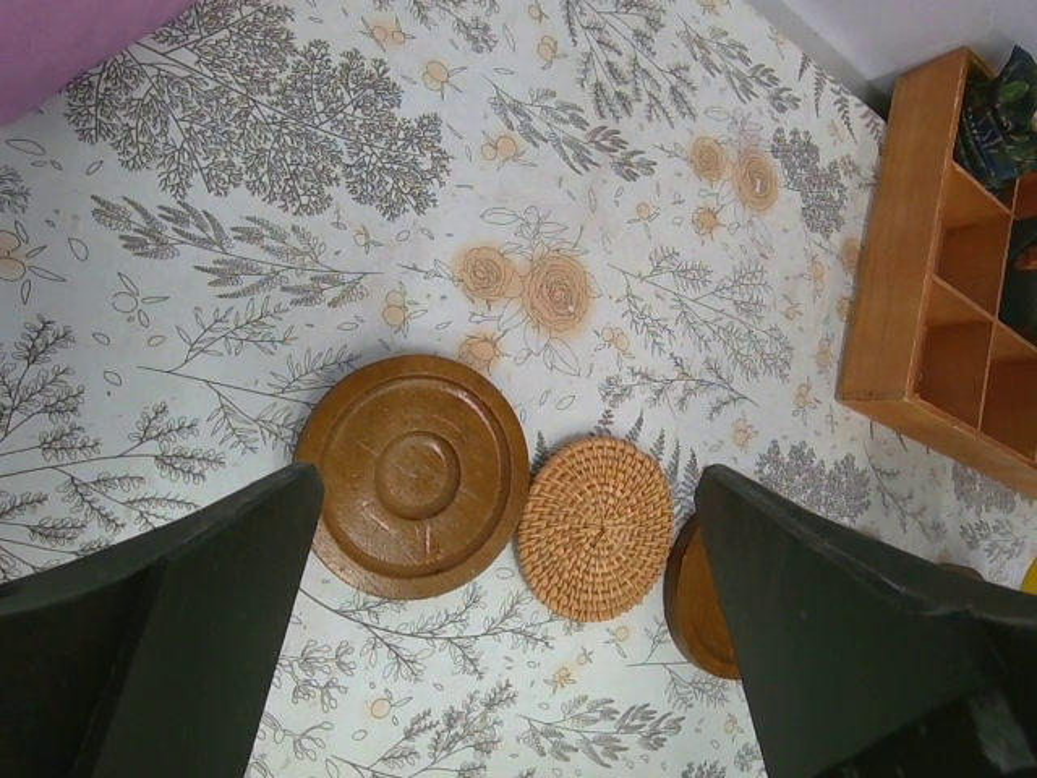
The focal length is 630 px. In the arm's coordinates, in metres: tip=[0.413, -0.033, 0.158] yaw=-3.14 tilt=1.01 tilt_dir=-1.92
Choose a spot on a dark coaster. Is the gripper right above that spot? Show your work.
Dark coaster: at (413, 475)
Going straight down, the gripper lands at: (356, 454)
Offset right in the image ~ 0.027 m
Offset up in the image ~ -0.010 m
Image right, in the arm's axes = (cos(yaw), sin(yaw)) = (cos(-3.14), sin(-3.14)) = (-1.000, -0.002)
Image up, in the arm's axes = (-sin(yaw), cos(yaw)) = (0.002, -1.000)
Move = offset right * image right + offset up * image up = 0.027 * (-1.000, -0.002) + (-0.010) * (0.002, -1.000) = (-0.027, 0.010) m
Goal = tip + move = (0.413, -0.033) + (-0.027, 0.010) = (0.386, -0.023) m
Distance to move = sqrt((-0.027)**2 + 0.010**2) = 0.029 m
Lined up (within 0.02 m)? 0.029 >= 0.02, so no
